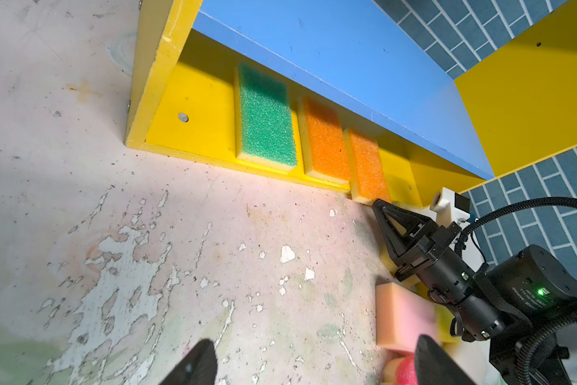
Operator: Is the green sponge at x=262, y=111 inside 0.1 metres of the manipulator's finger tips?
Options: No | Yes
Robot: No
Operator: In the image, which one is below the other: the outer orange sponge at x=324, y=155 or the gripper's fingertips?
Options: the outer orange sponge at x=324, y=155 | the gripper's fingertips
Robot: the gripper's fingertips
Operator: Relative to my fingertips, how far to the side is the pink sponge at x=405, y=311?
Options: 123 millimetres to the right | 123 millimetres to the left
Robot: 123 millimetres to the right
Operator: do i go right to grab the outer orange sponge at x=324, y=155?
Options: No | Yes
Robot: Yes
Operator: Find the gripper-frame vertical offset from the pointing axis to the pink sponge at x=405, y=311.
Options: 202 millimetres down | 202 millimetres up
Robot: 202 millimetres down
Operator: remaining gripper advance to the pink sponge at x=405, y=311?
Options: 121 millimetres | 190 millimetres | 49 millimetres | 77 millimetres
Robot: 190 millimetres
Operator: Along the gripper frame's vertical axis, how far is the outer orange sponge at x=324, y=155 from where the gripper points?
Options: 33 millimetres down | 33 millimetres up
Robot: 33 millimetres down
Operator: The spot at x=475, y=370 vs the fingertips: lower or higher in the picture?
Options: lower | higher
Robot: lower
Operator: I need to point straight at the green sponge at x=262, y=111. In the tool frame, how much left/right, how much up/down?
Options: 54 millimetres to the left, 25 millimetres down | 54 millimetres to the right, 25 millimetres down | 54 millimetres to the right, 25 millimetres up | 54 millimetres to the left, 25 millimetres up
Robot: 54 millimetres to the left, 25 millimetres up
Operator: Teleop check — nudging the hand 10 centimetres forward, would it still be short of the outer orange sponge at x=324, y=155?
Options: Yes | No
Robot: Yes
